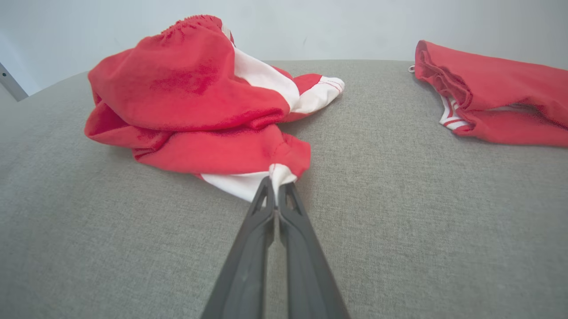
Give a pixel on any garment, and its distance along the optical axis in millimetres.
Answer:
(x=190, y=97), 172 mm
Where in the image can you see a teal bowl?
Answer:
I can't answer that: there isn't a teal bowl in the photo.
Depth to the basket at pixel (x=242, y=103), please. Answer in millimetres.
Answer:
No basket in view, so I can't say.
